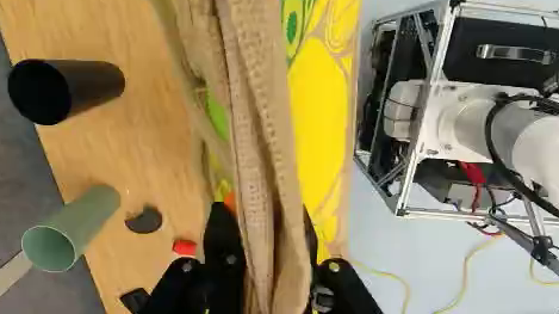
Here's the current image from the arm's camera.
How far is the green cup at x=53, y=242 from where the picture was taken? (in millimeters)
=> 490 mm
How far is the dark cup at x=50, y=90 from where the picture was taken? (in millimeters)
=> 441 mm
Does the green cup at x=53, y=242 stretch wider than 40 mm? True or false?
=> true
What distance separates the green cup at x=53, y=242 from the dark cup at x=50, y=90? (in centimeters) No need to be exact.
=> 26 cm
